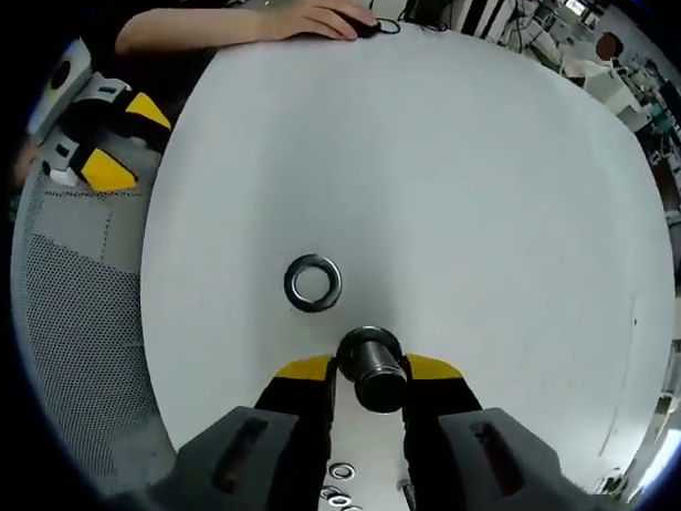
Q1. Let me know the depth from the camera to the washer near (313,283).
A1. 142 millimeters

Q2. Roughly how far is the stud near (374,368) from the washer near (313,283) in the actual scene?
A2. 76 millimeters

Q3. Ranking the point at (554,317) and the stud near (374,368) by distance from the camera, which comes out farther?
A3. the point at (554,317)

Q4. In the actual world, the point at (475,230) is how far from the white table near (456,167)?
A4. 52 millimeters

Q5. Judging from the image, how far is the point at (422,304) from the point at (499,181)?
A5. 120 millimeters

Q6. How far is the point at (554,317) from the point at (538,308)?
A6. 25 millimeters

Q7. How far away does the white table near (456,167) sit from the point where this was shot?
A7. 155 millimeters

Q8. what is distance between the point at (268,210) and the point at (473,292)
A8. 150 millimeters

